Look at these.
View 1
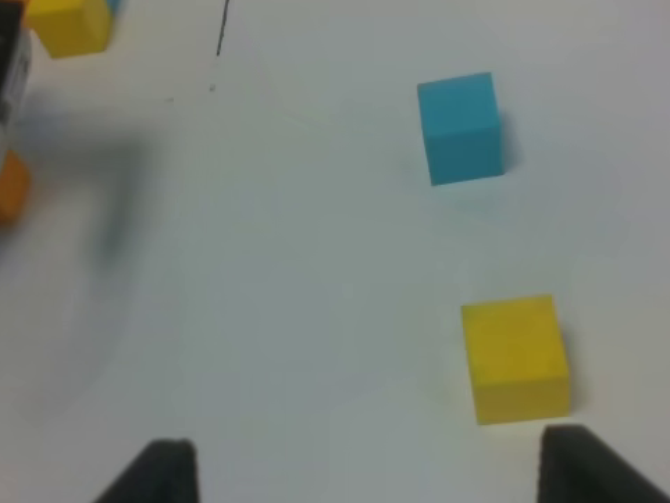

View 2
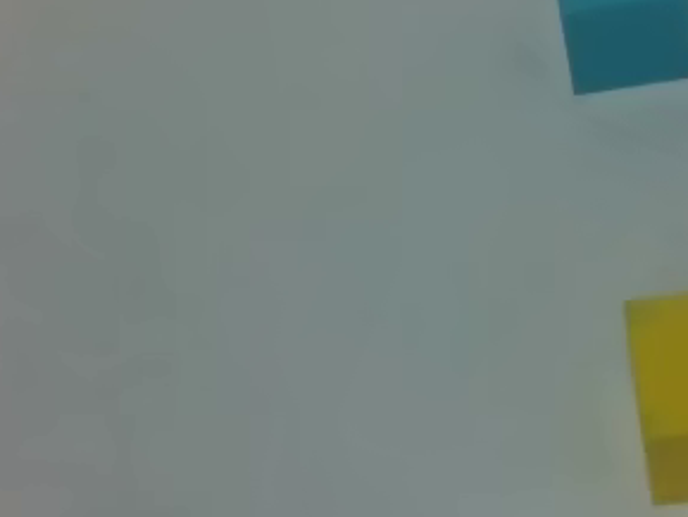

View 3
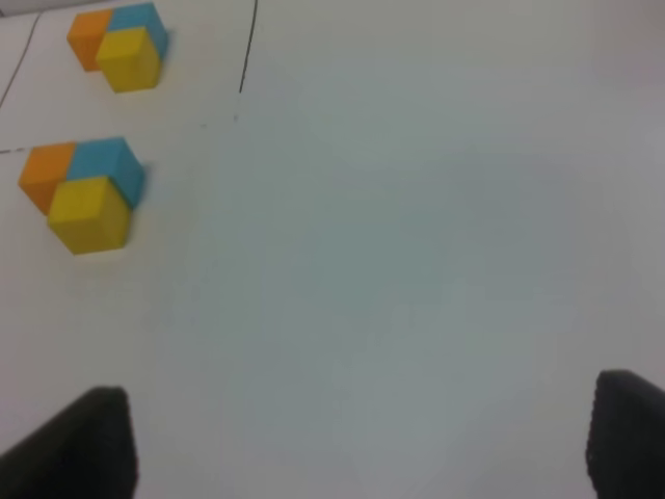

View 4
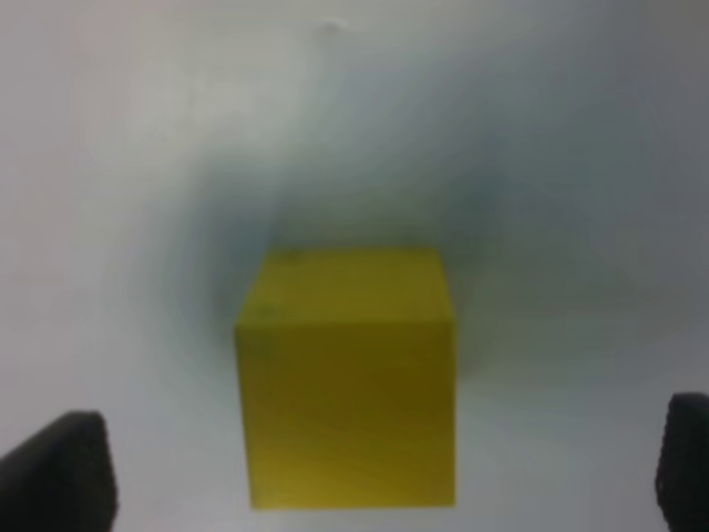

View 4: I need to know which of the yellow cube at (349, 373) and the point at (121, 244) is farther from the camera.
The point at (121, 244)
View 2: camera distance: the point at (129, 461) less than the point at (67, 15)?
Yes
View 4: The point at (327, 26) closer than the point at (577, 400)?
Yes
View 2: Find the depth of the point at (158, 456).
Around 41.3 cm
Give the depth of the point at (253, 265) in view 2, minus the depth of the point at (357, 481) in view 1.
8.2 cm
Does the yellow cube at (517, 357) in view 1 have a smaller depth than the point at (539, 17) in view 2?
Yes
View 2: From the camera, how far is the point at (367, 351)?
Around 41.8 cm
